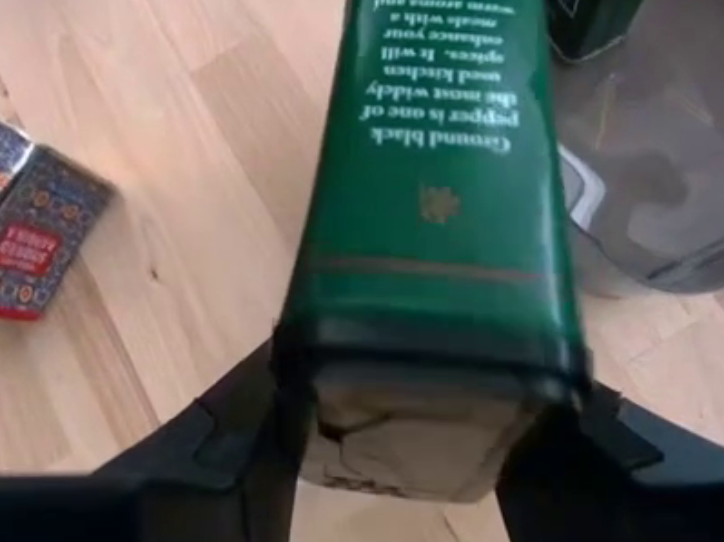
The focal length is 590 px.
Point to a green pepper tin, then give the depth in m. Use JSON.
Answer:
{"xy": [450, 144], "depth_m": 0.068}

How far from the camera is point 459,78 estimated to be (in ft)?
0.238

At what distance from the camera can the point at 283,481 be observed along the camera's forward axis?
3.18 inches

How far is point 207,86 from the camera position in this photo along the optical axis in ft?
0.978

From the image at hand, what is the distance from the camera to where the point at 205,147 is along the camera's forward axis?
0.960 ft

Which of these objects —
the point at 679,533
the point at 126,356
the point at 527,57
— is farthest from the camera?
the point at 126,356

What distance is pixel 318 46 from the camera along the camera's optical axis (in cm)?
29.3

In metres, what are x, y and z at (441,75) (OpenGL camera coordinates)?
(0.010, 0.024, -0.073)

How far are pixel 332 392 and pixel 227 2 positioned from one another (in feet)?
0.971

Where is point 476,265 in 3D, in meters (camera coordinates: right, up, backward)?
(0.012, 0.001, -0.063)

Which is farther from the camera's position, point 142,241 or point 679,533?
point 142,241

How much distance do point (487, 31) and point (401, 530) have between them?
22.3 centimetres

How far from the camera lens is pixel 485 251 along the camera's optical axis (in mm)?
64

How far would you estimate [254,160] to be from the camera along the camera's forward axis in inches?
11.32

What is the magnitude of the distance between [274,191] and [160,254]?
6.5cm

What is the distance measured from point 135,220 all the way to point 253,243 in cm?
6.5

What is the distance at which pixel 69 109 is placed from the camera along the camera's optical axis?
308 mm
